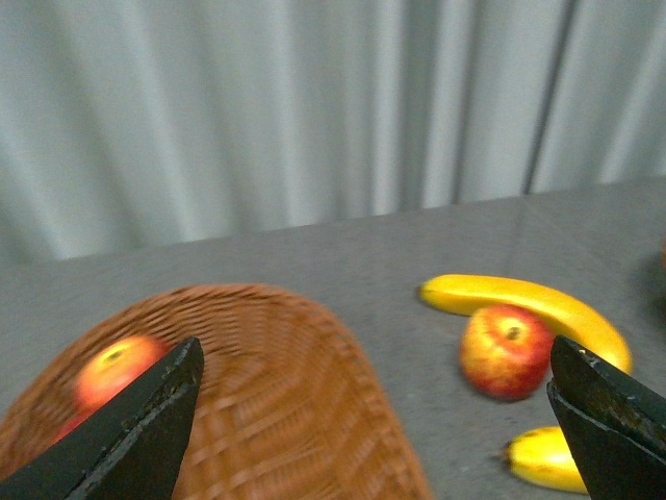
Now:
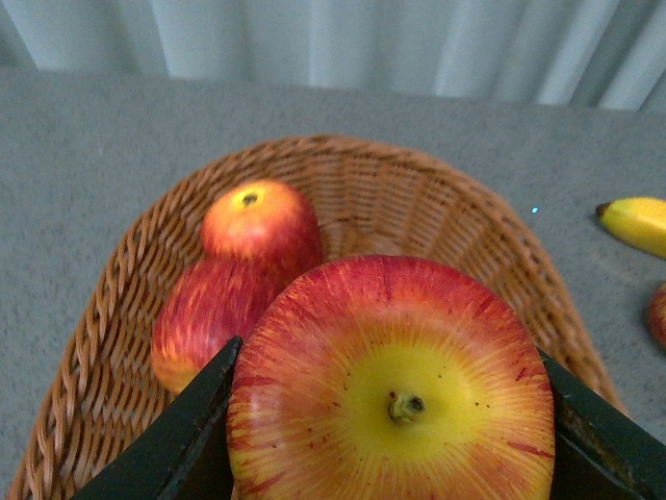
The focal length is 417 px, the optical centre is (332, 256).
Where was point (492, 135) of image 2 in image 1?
[338, 249]
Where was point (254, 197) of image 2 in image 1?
[119, 353]
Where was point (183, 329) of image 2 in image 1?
hidden
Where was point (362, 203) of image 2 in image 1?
[227, 333]
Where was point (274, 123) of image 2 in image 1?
[155, 279]
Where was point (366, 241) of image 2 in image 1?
[236, 362]
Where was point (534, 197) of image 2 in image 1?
[373, 292]
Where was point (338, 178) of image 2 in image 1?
[200, 318]
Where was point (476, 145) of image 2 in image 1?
[325, 260]
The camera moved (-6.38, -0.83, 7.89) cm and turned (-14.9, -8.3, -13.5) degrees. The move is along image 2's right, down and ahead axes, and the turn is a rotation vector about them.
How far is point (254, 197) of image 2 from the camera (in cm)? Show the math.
Match in image 1: (119, 353)
Lens distortion: small
Without the rotation = (119, 353) rotated by (14.9, 8.3, 13.5) degrees = (189, 200)
Disparity in x = 189 - 254 = -65 px
Pixels from centre = 189 - 332 = -143 px
Depth = (focal length * move right - pixels from centre * move ahead) / disparity = (417 * (-6.38) - (-143) * 7.89) / (-65) = (-2660.46 - (-1128.27)) / (-65) = -1532.19 / (-65) = 23.6 cm
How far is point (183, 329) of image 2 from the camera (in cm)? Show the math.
Match in image 1: hidden, so can't triangulate
Depth ~ 17.9 cm
